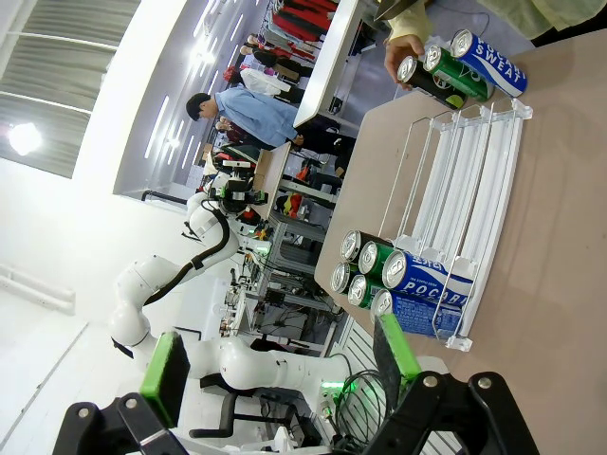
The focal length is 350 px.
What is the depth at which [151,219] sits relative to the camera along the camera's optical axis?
3.952 meters

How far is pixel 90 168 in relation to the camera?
3.701m

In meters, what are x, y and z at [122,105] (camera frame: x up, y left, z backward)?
(1.626, 2.148, -3.676)

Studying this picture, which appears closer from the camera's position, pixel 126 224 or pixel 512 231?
pixel 512 231

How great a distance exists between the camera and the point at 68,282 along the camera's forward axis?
3.790 metres

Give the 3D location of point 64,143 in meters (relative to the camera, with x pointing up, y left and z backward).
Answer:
(1.209, 2.996, -3.624)

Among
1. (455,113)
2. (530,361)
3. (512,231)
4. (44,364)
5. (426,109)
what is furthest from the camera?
(44,364)

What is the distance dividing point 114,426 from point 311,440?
1.237 metres

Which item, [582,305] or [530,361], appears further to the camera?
[530,361]

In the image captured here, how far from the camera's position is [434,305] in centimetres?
53.3

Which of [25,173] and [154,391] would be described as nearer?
[154,391]

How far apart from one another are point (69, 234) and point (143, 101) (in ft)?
6.278

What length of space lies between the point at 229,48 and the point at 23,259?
441.1cm

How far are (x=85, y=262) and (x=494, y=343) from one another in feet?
14.741

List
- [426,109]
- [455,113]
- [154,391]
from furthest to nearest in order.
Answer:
[426,109], [455,113], [154,391]

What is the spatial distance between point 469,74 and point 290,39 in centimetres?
415.8

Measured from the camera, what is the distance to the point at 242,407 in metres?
2.840

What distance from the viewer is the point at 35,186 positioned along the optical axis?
354.0 centimetres

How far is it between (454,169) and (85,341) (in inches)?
168.29

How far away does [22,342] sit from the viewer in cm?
292.5

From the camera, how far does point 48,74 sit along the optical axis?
3.381 meters

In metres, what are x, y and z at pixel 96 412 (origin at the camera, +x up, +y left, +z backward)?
(-0.057, 0.065, -0.089)

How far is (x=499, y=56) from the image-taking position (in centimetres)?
49.5
